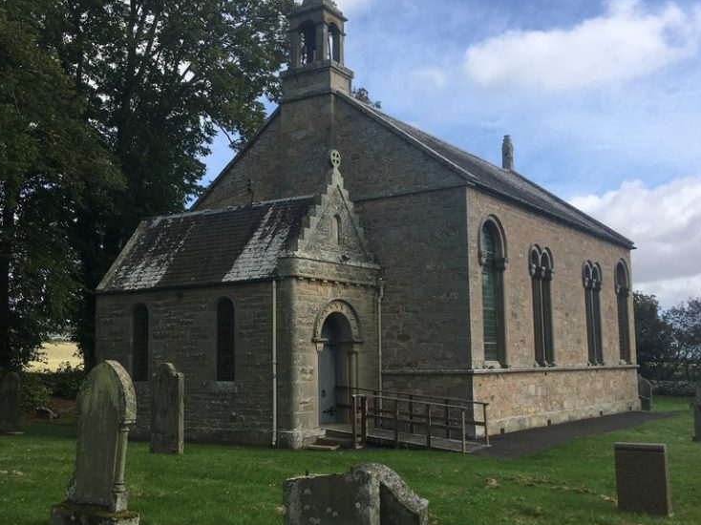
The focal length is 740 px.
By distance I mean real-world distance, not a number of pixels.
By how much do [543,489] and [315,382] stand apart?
7.54 metres

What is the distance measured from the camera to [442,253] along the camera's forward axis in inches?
834

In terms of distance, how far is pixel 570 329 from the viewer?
2747 cm

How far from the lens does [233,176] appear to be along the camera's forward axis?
26.2 metres

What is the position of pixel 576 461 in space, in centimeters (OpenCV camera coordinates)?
(491, 433, 1592)

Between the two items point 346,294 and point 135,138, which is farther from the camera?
point 135,138

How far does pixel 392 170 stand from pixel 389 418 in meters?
7.99

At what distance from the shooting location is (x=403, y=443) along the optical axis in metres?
17.9

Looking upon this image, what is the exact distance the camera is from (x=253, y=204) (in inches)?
831

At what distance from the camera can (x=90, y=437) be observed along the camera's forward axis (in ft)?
29.2

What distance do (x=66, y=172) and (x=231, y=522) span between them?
59.8 ft

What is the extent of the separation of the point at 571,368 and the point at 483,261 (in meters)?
7.51

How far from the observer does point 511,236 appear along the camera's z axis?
23.6 meters

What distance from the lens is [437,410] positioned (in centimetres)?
2044

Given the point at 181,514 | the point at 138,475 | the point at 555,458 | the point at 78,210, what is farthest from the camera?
the point at 78,210

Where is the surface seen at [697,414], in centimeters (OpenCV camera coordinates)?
(947, 416, 1998)

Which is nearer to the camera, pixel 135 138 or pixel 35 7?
pixel 35 7

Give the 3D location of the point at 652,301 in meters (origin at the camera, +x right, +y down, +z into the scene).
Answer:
(21.57, 2.77, 52.41)

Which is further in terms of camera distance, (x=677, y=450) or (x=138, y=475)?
(x=677, y=450)

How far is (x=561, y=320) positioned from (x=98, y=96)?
20.4 metres

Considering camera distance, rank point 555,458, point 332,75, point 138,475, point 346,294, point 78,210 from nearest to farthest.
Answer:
1. point 138,475
2. point 555,458
3. point 346,294
4. point 332,75
5. point 78,210

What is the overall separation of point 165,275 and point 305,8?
1008 centimetres

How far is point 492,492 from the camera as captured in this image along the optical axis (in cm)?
1196
